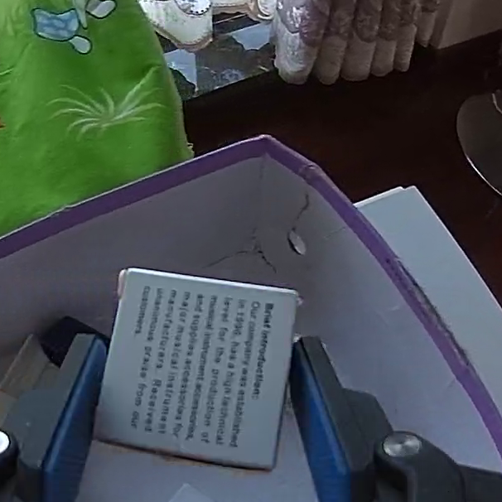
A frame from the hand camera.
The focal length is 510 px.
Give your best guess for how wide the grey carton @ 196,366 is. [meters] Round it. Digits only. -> 0.04
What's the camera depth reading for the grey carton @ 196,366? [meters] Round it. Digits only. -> 0.11
